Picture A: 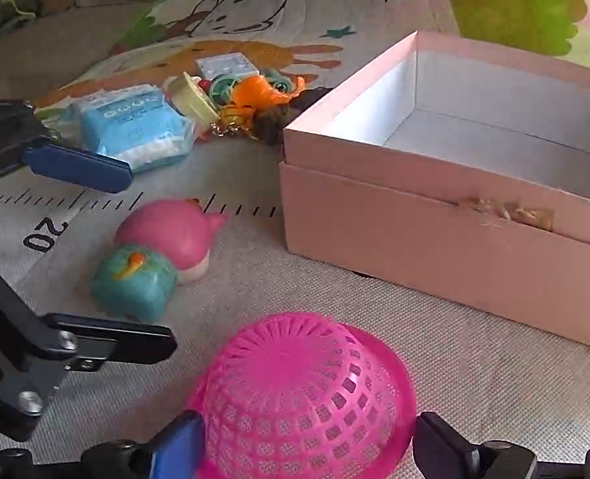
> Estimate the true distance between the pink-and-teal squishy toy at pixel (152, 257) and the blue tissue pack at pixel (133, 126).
I get 5.2 inches.
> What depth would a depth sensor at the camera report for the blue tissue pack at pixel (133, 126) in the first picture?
12.0 inches, roughly.
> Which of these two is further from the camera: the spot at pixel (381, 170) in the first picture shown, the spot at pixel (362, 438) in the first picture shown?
The spot at pixel (381, 170) in the first picture shown.
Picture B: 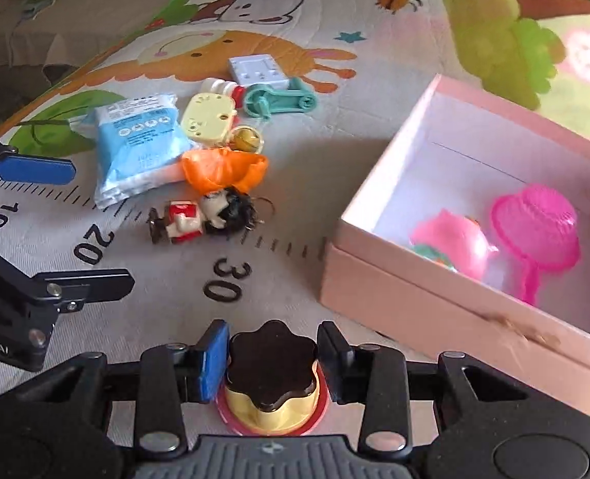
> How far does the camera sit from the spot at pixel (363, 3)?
20.7 inches or so.
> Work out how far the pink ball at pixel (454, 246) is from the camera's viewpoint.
Approximately 7.9 inches.
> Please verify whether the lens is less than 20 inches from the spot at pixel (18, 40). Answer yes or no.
No.
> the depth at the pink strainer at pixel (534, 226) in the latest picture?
9.1 inches or so.
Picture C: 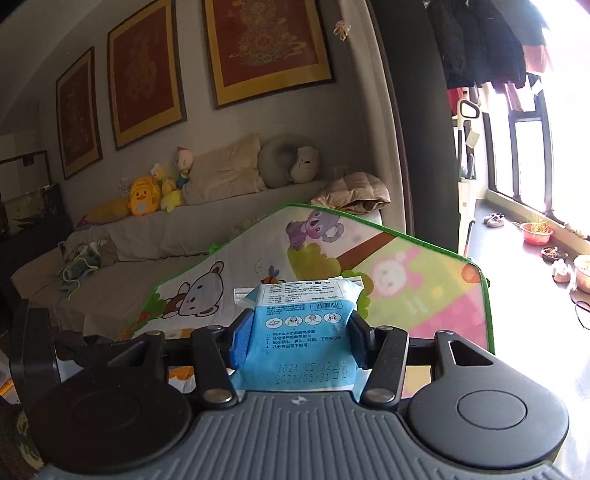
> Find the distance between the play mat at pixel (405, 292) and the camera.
About 19.7 inches from the camera.
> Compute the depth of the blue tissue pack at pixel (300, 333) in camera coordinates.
It's roughly 4.7 inches from the lens.
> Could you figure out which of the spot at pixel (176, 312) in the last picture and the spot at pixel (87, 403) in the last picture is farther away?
The spot at pixel (176, 312) in the last picture, it's more distant.
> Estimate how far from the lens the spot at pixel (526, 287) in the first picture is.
Its depth is about 7.4 inches.
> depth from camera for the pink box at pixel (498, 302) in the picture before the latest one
I'd estimate 5.7 inches.
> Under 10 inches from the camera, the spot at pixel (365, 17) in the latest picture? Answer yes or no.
No.
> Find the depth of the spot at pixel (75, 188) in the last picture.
I'd say 73.6 inches.
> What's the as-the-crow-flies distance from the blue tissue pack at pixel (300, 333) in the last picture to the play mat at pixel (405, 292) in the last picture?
Looks like 17.1 inches.
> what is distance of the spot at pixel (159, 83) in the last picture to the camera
Looks like 55.5 inches.
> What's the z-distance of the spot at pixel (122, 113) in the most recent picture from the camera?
Its depth is about 60.4 inches.
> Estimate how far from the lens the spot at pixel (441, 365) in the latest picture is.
The spot at pixel (441, 365) in the latest picture sits about 2.7 inches away.
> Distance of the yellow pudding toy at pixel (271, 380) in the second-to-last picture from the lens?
4.7 inches.
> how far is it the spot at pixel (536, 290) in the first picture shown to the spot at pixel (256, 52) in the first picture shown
Roughly 17.8 inches.
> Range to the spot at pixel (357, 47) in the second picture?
About 18.9 inches.
